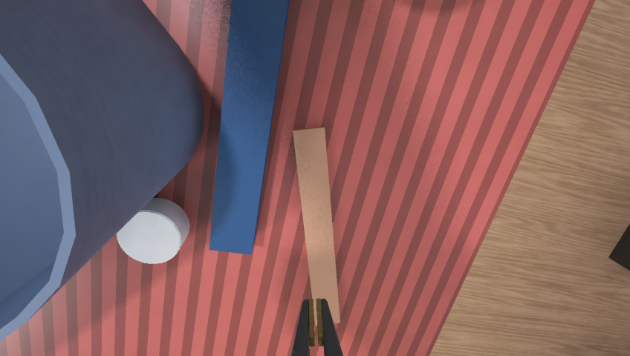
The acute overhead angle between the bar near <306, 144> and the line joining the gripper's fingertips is 87 degrees.
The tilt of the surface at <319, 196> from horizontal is 0 degrees.
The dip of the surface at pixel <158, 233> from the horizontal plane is 0 degrees.
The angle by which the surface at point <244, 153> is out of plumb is 90 degrees.
